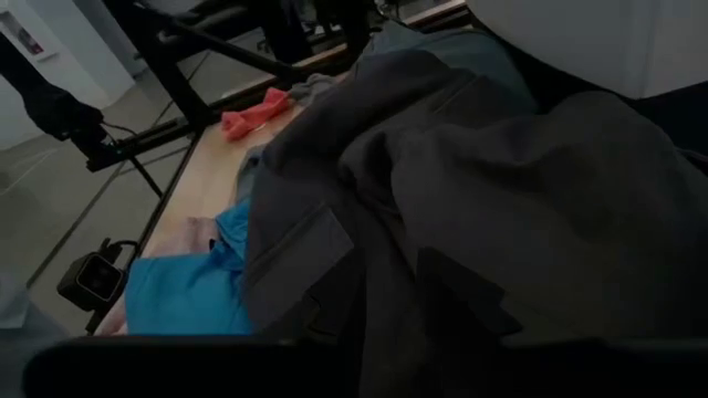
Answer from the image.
1. Am I right that the point at (410, 271) is closer to the camera than the point at (562, 269), or not?
[A] Yes
[B] No
[B] No
2. Am I right that the point at (434, 40) is closer to the camera than the point at (554, 61), or not?
[A] Yes
[B] No
[B] No
3. Am I right that the point at (193, 135) is closer to the camera than the point at (310, 297), or not?
[A] No
[B] Yes
[A] No
4. What's the depth to the point at (579, 113)?
[A] 162 millimetres
[B] 38 millimetres
[C] 335 millimetres
[D] 78 millimetres
[A] 162 millimetres
